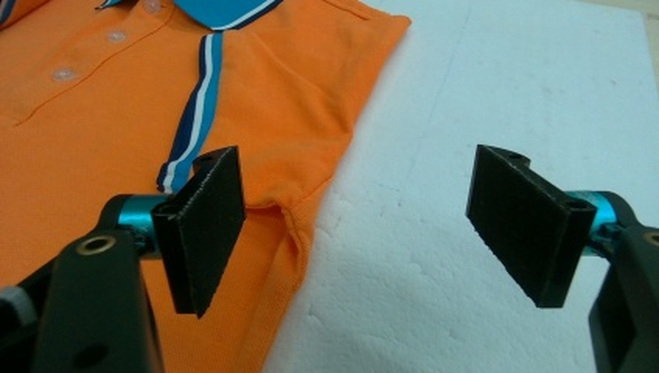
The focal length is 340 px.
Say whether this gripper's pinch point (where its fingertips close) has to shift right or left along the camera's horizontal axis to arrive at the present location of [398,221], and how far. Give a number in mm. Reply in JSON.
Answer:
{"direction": "right", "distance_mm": 24}

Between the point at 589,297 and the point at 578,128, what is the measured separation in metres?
0.103

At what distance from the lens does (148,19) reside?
261mm

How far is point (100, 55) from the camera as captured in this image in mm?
231

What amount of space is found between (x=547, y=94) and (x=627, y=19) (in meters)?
0.129

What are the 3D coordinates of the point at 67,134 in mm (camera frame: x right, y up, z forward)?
(-149, 30, 192)

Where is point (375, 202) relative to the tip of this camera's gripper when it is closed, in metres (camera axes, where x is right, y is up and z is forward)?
(0.014, -0.002, 0.051)

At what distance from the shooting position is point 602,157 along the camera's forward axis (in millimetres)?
177

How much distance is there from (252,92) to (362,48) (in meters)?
0.078

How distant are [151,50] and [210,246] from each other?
21.4 cm

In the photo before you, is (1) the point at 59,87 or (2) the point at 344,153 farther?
(1) the point at 59,87

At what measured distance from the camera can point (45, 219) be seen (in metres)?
0.160

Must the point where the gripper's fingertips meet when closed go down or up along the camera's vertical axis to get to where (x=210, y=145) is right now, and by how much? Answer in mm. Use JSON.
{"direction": "up", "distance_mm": 29}

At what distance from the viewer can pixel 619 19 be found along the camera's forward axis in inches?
10.27

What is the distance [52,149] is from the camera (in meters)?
0.185

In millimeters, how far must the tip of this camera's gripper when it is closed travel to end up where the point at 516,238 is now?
48

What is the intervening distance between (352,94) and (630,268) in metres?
0.153

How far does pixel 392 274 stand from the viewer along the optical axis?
142 millimetres

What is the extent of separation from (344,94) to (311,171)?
61mm

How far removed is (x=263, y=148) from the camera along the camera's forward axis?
18.0 centimetres

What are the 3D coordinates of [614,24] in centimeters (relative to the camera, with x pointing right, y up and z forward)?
(21.8, 12.4, 25.7)

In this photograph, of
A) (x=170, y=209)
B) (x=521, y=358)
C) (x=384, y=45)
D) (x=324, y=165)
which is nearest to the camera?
(x=170, y=209)

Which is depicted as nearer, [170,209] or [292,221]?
[170,209]

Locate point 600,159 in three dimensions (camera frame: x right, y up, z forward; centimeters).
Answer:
(14.3, 1.4, 17.6)

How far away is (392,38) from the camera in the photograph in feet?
0.743

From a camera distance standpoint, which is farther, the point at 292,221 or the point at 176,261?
the point at 292,221

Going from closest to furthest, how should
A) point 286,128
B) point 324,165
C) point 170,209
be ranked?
point 170,209 → point 324,165 → point 286,128
